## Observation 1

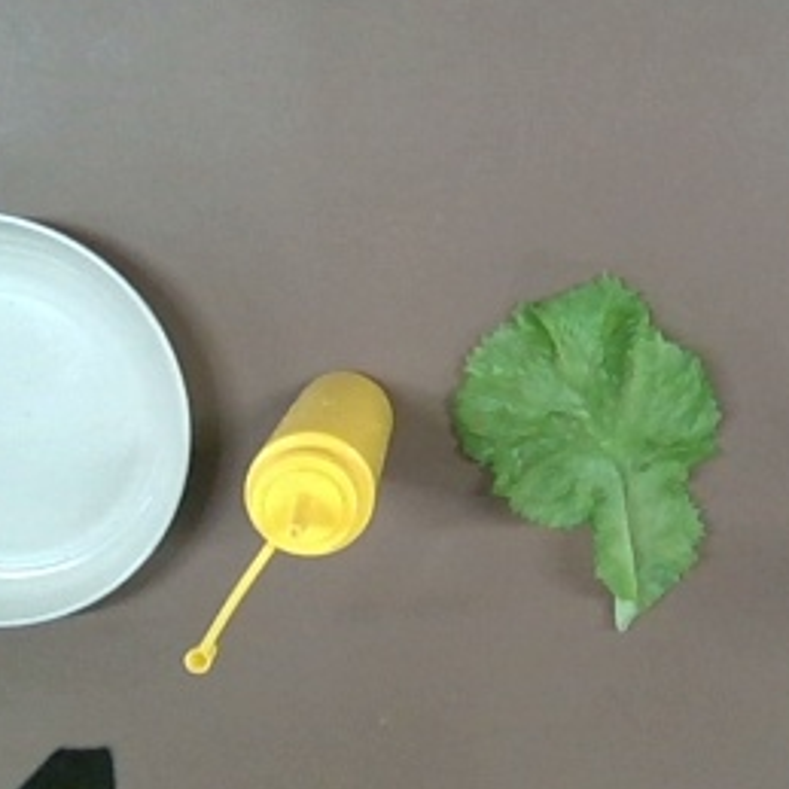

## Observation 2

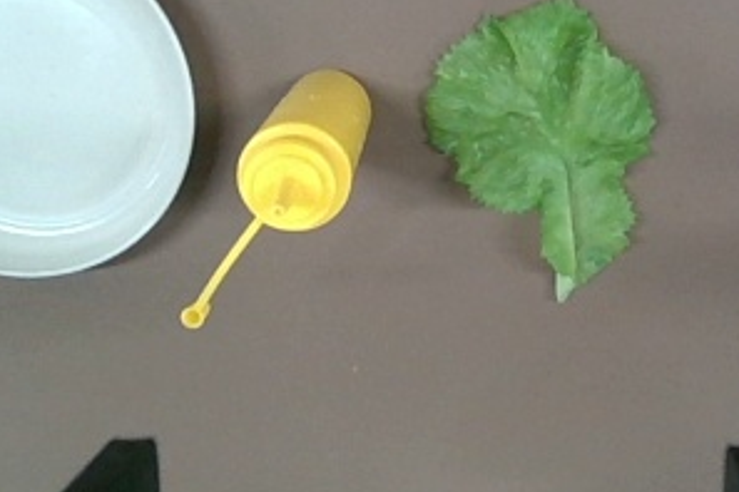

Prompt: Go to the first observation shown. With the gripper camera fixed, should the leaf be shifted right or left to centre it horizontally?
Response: Left

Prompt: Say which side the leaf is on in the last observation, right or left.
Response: Right

